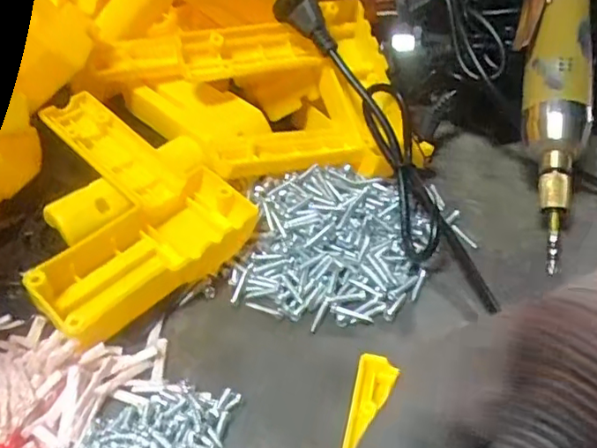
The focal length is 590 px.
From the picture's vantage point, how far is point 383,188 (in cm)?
37.8

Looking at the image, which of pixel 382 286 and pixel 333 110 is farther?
pixel 333 110

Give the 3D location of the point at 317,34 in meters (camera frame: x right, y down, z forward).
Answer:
(0.013, -0.125, 0.387)

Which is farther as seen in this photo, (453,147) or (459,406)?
(453,147)

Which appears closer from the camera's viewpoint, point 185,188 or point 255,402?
point 255,402

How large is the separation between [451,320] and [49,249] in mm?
231

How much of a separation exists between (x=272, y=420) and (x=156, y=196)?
0.471 feet

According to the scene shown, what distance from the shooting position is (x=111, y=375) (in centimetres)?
27.8

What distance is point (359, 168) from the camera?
381mm

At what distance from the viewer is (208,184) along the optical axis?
0.340m

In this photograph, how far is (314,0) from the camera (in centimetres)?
38.6

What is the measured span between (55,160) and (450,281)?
260mm

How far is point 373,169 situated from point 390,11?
143 mm

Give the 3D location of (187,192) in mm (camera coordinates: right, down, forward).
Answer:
(-64, -18, 340)

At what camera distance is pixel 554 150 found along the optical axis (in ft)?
1.138

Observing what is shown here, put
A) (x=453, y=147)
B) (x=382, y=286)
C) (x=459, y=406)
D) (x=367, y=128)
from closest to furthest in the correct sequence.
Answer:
(x=459, y=406) → (x=382, y=286) → (x=367, y=128) → (x=453, y=147)

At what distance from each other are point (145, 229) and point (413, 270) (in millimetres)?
152

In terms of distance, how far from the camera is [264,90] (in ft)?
1.334

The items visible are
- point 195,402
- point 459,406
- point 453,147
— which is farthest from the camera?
point 453,147

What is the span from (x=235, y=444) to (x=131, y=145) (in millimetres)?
190

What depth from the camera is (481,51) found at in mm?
402

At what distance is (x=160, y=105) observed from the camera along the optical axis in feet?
1.288

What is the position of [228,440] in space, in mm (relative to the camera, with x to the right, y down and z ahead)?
(-30, 95, 257)
